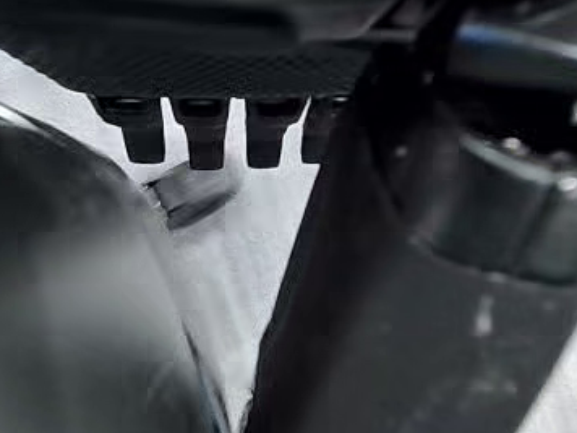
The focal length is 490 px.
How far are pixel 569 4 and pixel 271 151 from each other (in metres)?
0.112

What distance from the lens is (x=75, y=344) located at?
0.299 feet

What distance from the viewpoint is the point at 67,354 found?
0.088 meters

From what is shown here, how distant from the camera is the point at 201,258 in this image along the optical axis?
2.008ft

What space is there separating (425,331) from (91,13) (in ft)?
0.172

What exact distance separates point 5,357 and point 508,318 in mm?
74

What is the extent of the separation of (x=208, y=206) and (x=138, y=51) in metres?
0.548

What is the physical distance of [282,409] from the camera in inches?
2.69

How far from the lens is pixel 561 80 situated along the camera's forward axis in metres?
0.052

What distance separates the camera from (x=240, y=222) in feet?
2.081

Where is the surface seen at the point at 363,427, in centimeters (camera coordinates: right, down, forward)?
(0.9, 2.6, 6.2)

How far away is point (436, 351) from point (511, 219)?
0.017 m

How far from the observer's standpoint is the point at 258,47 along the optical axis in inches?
2.53

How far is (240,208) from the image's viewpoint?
0.638 meters

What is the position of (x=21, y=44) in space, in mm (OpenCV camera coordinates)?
(-38, -24, 67)

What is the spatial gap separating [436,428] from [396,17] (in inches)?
1.89

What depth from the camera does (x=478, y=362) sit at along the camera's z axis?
5.4 cm

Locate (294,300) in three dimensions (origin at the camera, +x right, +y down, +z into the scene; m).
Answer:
(0.001, 0.011, 0.065)
